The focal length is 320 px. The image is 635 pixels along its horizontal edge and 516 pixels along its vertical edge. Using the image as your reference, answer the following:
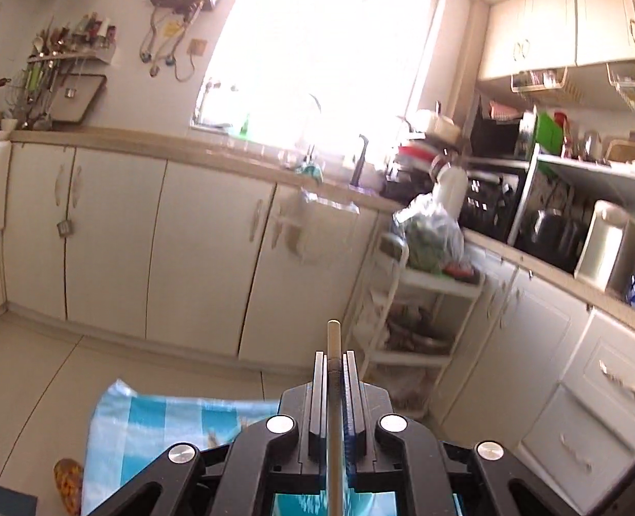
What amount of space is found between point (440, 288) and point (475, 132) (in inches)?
32.45

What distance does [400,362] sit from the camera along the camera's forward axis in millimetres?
980

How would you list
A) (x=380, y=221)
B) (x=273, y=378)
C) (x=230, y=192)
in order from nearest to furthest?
(x=230, y=192) < (x=380, y=221) < (x=273, y=378)

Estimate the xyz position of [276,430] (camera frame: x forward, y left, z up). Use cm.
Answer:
(7.4, 1.1, -4.5)

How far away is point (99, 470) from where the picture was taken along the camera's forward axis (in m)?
0.246

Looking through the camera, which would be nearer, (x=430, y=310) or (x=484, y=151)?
(x=430, y=310)

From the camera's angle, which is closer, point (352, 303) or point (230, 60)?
point (352, 303)

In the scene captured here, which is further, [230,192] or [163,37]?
[163,37]

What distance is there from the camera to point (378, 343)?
0.968 m

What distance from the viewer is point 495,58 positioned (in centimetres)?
127.5

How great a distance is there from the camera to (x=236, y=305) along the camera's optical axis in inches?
42.52

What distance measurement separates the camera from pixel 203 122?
1391 mm

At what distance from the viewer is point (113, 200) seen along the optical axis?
886mm

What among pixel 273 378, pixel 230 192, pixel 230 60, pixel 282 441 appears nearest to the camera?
pixel 282 441

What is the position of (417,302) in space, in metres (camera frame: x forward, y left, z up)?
(1.157, -0.382, -0.168)

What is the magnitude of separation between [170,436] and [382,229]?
3.079 ft

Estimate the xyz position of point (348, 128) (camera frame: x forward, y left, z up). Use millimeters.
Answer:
(1561, -159, 680)

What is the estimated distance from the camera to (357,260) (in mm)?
1120

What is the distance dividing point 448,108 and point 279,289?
1355mm

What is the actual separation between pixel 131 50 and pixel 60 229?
3.220ft

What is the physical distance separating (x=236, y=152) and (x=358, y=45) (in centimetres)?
89.7

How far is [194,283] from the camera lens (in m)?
1.028

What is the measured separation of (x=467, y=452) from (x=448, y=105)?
1861 millimetres
